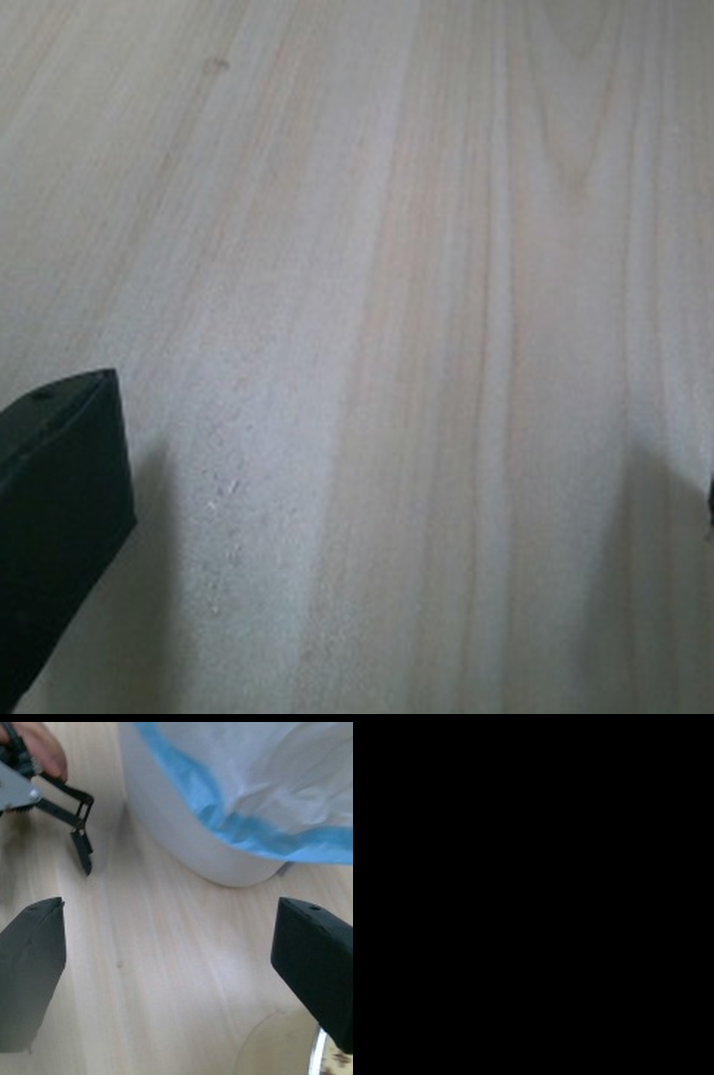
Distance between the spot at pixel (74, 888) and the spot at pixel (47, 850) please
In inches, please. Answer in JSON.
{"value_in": 2.1}
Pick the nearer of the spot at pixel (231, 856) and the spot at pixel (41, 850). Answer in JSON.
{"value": "spot at pixel (231, 856)"}
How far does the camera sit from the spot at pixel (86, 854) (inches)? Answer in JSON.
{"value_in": 11.3}
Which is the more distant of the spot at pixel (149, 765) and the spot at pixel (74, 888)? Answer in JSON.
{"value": "spot at pixel (74, 888)"}
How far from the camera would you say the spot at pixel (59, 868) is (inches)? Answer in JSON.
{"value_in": 12.0}
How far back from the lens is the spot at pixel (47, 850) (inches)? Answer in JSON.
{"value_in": 12.2}
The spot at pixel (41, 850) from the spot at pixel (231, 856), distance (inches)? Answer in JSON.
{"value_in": 7.4}
